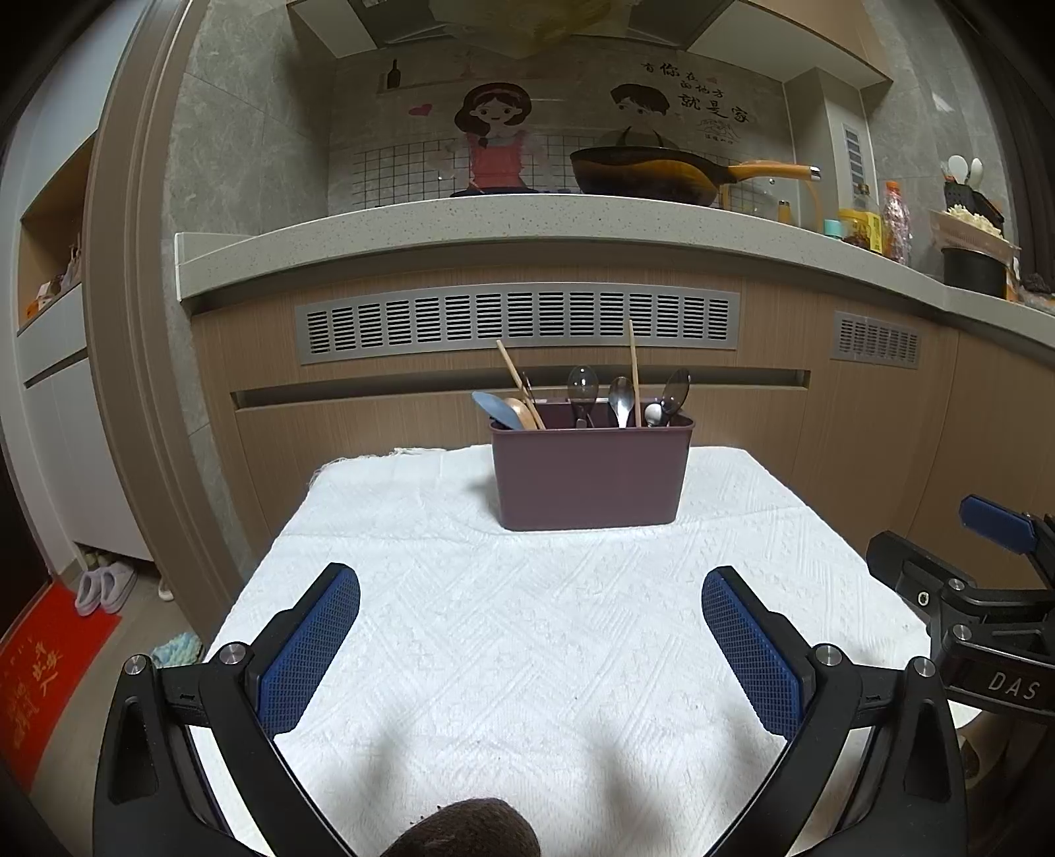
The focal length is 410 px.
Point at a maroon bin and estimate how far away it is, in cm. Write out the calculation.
Position in the image: (562, 477)
Edges: (494, 467), (686, 463)
Apparent size = √((686 - 494)² + (467 - 463)²) = 192 px
Actual size ≈ 17.8 cm
Depth = focal length × actual size / apparent size = 410 × 17.8 / 192 = 38.0 cm
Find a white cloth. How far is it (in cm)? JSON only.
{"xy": [554, 674], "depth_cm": 23.5}
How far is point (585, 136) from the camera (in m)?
0.82
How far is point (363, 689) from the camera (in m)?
0.21
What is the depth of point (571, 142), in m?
0.83
